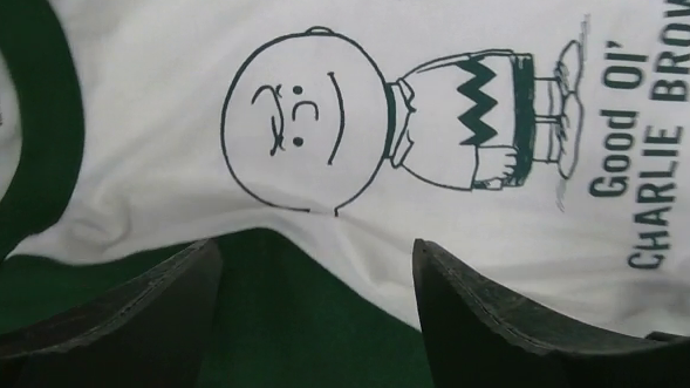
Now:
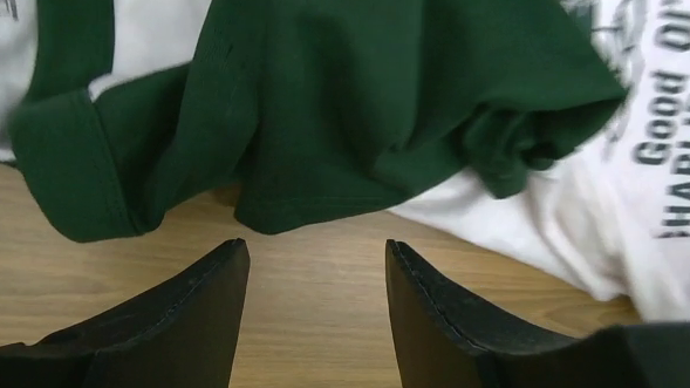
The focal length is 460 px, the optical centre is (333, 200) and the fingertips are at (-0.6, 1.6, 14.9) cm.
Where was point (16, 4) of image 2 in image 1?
[1, 113]
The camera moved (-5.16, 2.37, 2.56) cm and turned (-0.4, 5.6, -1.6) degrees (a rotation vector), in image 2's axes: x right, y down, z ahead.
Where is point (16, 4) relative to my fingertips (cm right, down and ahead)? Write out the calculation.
Same point in image 1: (1, 113)
Lens distortion: small
Corrected for the turn = (1, 113) rotated by (0.4, -5.6, 1.6) degrees = (-70, 92)
Shift in y = 92 - 4 = 88 px
Pixels from centre = 92 - 200 = -108 px
Depth = (focal length · move down - pixels from centre · move ahead) / shift = (460 · 2.37 - (-108) · 2.56) / 88 = (1090.2 - (-276.48)) / 88 = 1366.68 / 88 = 15.5 cm
Right of the camera ≈ -10.8 cm
Down from the camera ≈ -6.7 cm
From the fingertips = (right, down, depth) - fingertips = (-10.8, -6.7, 15.5) - (-0.6, 1.6, 14.9) = (-10.2, -8.3, 0.6) cm
Is that point where the fingertips would close? no
